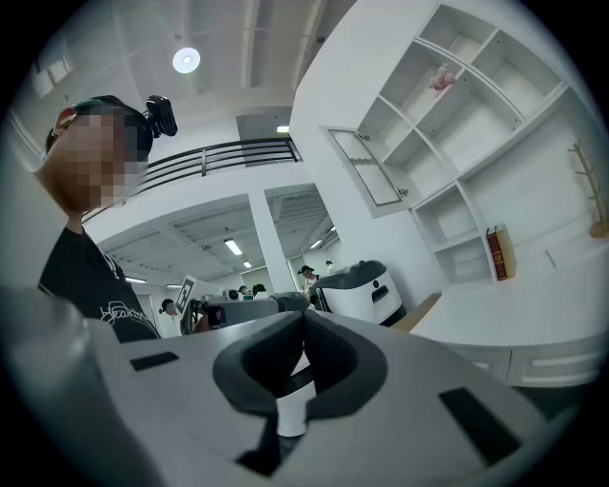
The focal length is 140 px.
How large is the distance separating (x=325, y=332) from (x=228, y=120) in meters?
4.29

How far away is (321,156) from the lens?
1.72 m

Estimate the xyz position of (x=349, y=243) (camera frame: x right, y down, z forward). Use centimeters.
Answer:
(55.8, 2.9, 169.5)

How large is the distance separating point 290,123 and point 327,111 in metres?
1.32

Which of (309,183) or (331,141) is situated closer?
(331,141)

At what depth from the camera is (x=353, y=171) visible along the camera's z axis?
633 mm

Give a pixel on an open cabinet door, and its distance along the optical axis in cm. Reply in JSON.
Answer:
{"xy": [365, 165], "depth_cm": 67.3}

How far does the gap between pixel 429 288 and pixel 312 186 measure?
195.3 centimetres

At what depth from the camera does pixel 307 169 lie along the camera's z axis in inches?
85.45

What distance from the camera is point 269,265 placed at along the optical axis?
1.54m

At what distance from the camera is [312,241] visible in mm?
5245

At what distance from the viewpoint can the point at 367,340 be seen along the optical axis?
6.1 centimetres

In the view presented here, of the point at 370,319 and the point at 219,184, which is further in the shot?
the point at 219,184

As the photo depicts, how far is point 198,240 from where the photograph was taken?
292.6 centimetres

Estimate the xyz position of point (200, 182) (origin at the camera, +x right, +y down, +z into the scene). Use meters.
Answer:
(-1.428, -0.809, 1.655)

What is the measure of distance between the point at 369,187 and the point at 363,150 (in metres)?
0.29

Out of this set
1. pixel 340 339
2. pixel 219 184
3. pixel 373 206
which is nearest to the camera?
pixel 340 339

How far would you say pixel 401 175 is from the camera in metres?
0.74
